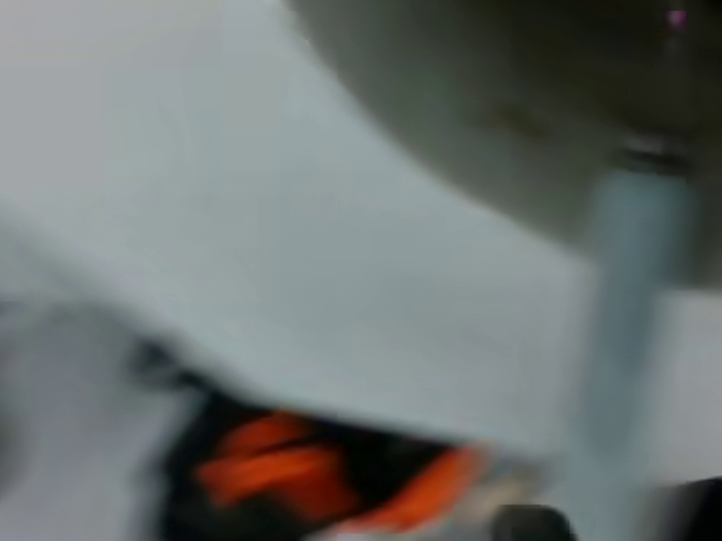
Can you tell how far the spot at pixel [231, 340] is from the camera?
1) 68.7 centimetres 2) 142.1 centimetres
1) 68.7 centimetres
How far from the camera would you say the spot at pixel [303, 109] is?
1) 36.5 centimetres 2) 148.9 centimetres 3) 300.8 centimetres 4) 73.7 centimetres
1) 36.5 centimetres
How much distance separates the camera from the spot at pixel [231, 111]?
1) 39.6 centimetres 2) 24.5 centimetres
1) 39.6 centimetres
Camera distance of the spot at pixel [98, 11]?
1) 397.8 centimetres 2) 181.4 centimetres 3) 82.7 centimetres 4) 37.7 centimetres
4) 37.7 centimetres
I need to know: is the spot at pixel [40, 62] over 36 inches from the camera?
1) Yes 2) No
2) No
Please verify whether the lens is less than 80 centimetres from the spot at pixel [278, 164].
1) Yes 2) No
1) Yes
